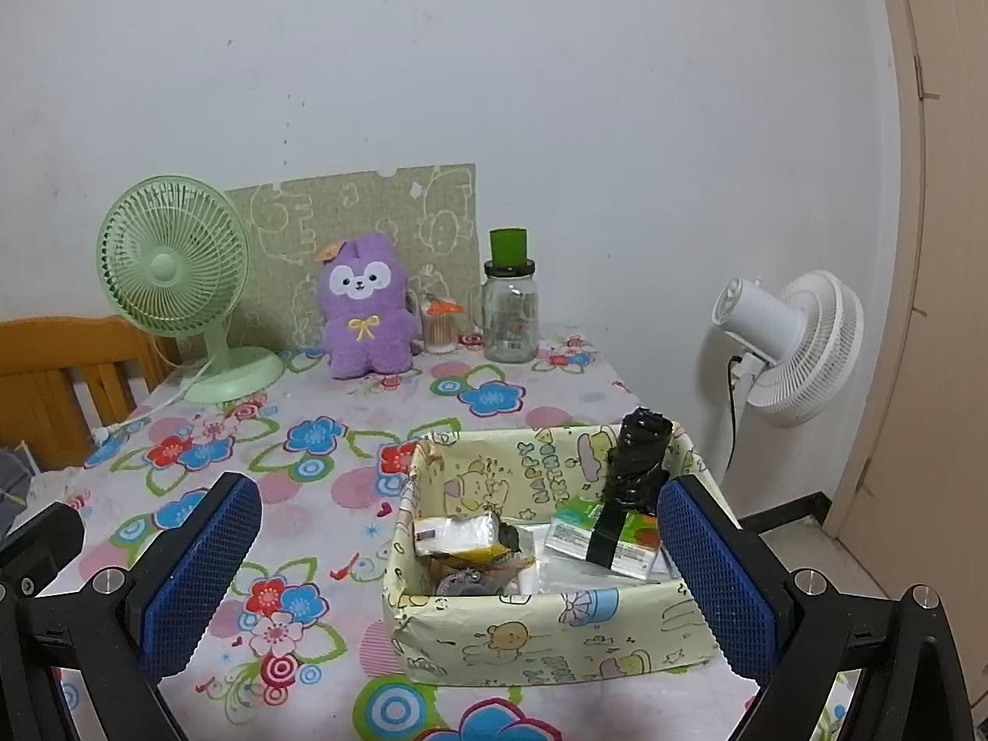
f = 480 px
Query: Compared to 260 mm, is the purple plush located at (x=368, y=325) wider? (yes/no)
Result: no
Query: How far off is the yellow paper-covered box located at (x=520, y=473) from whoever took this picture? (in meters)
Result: Roughly 0.342 m from the viewpoint.
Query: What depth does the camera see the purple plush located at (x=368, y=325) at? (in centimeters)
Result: 66.2 cm.
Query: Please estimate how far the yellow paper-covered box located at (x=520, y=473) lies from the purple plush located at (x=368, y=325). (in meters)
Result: Approximately 0.381 m.
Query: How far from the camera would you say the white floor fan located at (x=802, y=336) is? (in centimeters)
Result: I'd say 65.3 cm.
